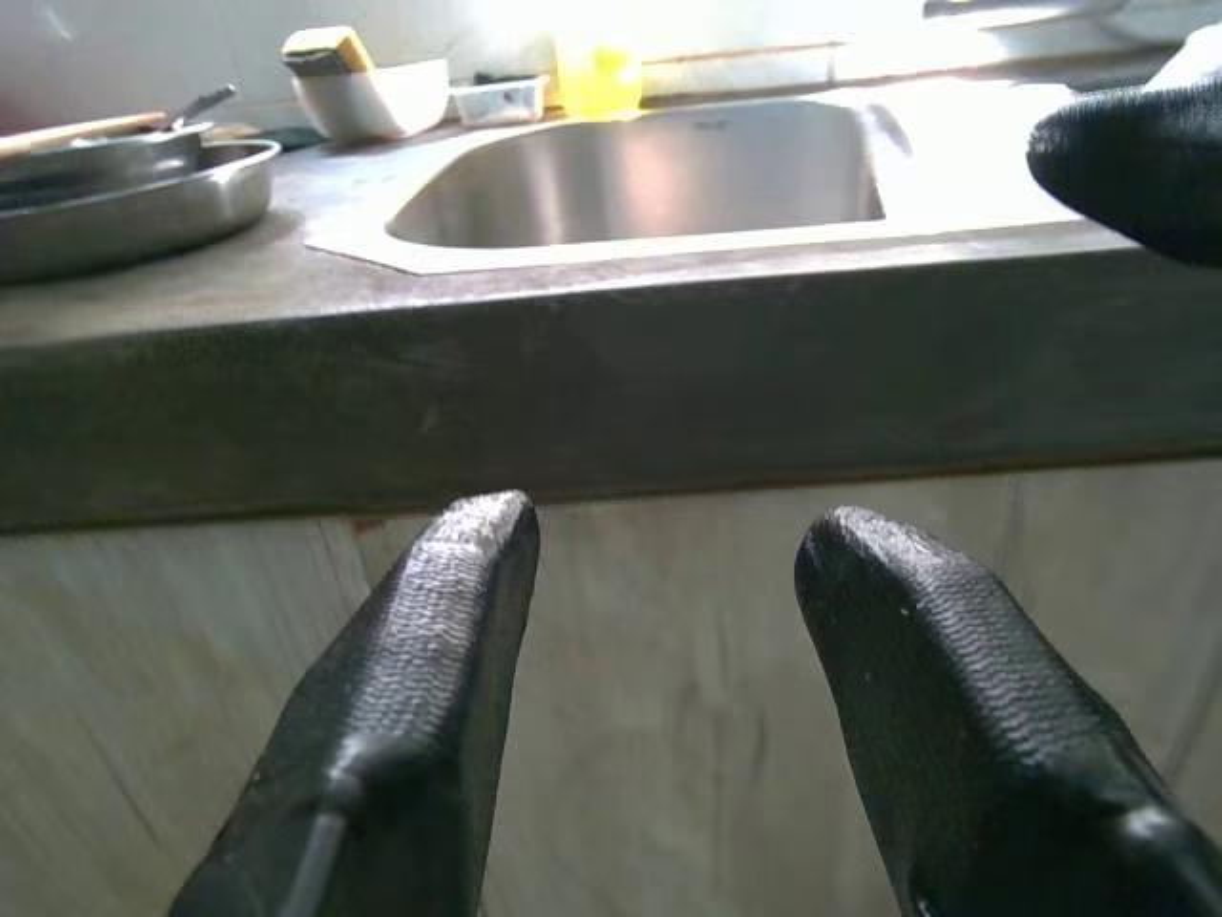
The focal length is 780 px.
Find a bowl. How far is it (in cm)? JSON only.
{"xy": [388, 104], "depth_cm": 62.9}
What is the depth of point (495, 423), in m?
0.27
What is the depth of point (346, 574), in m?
0.34
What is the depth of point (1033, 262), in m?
0.23
